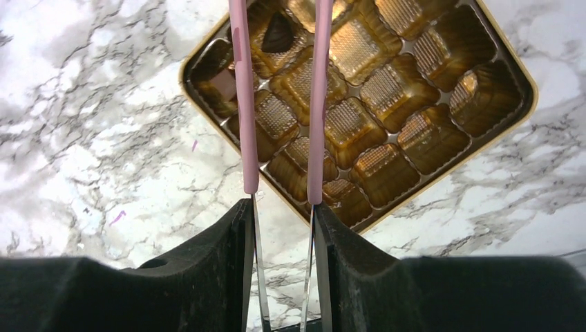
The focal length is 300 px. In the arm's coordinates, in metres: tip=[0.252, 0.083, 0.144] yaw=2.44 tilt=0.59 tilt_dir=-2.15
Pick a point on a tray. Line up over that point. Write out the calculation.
Tray: at (432, 90)
Where the gripper would land: (301, 149)
Gap right in the picture ≈ 0.093 m
Gap up in the picture ≈ 0.052 m
Picture right, in the arm's axes = (cos(yaw), sin(yaw)) = (cos(2.44), sin(2.44)) = (-0.764, 0.645)
Picture up, in the arm's axes = (-sin(yaw), cos(yaw)) = (-0.645, -0.764)
Move = gap right × picture right + gap up × picture up = 0.093 × (-0.764, 0.645) + 0.052 × (-0.645, -0.764) = (-0.105, 0.020) m
New position = tip + move = (0.252, 0.083) + (-0.105, 0.020) = (0.147, 0.103) m
Length of the move = √((-0.105)² + 0.020²) = 0.107 m
Lined up before moving (within 0.02 m)? 0.107 ≥ 0.02, so no
